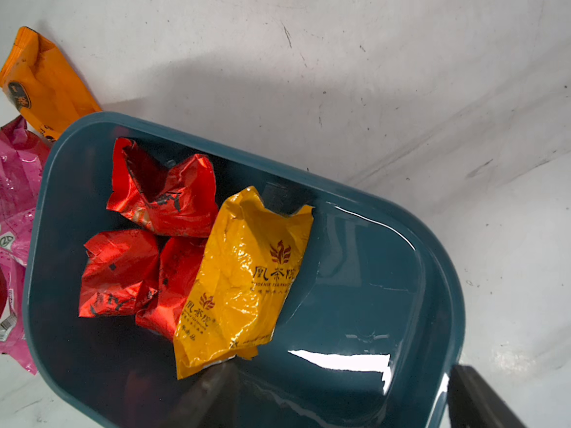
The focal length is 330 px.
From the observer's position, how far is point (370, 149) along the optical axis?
197 mm

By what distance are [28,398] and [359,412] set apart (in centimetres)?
30.6

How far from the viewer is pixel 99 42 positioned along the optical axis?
281mm

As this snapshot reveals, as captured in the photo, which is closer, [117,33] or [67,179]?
[67,179]

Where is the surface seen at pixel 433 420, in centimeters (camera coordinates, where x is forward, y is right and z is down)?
(13.2, 6.2, 8.1)

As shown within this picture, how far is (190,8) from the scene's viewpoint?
244 millimetres

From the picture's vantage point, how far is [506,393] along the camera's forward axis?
0.577ft

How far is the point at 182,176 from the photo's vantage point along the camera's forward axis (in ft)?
0.701

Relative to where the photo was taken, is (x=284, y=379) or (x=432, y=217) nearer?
(x=432, y=217)

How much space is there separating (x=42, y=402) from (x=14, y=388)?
0.035 meters

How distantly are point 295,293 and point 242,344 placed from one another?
4.8cm

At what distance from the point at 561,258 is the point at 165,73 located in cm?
28.3

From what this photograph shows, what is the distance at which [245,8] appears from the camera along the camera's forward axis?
8.86 inches

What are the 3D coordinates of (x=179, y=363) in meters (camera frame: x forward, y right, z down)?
(0.201, -0.056, 0.077)

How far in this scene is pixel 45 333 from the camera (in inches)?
9.45

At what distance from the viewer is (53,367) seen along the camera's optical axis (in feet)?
0.772

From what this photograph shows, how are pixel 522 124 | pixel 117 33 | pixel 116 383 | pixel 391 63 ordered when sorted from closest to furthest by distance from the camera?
pixel 522 124
pixel 391 63
pixel 116 383
pixel 117 33

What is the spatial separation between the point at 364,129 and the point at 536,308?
13.9 cm

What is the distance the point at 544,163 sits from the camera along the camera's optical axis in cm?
15.7

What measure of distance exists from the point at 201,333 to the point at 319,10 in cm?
19.4

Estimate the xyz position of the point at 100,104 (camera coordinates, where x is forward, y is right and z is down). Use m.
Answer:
(0.286, -0.141, -0.082)

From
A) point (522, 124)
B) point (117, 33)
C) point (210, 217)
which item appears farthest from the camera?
point (117, 33)

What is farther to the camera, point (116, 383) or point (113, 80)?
point (113, 80)
